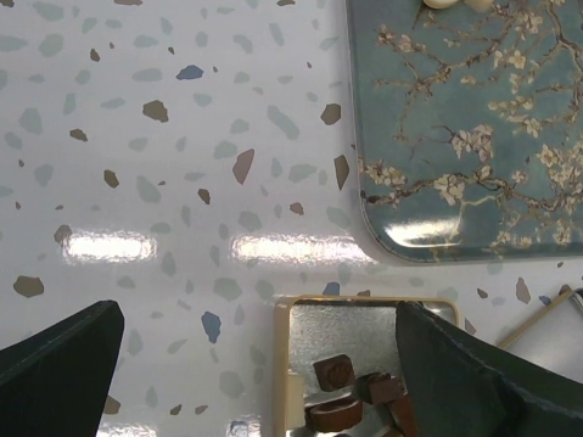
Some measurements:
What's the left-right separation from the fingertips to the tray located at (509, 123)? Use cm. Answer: right: 19.3 cm
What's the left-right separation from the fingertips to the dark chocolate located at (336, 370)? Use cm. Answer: right: 4.5 cm
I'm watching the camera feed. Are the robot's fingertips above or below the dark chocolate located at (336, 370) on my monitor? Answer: above
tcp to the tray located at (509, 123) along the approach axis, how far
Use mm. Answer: ~237 mm
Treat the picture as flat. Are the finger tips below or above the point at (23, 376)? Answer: above
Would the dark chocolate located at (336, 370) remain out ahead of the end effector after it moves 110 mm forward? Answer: no
